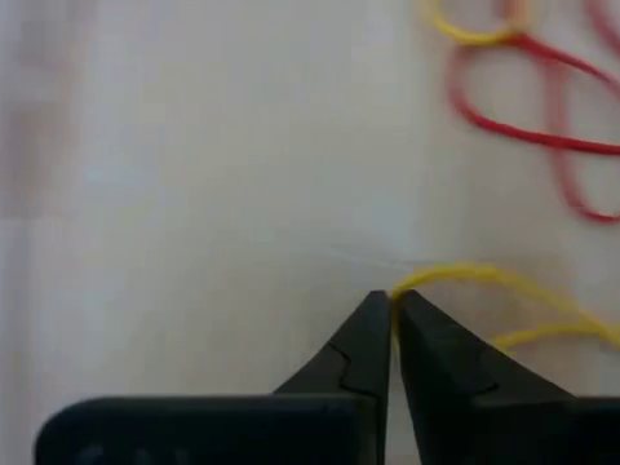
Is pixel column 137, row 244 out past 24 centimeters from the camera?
No
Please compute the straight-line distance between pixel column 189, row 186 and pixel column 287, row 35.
I'd say 5.7 centimeters.
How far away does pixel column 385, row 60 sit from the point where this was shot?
13.1 centimeters, roughly.
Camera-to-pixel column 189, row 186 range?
13.0 centimeters, roughly.
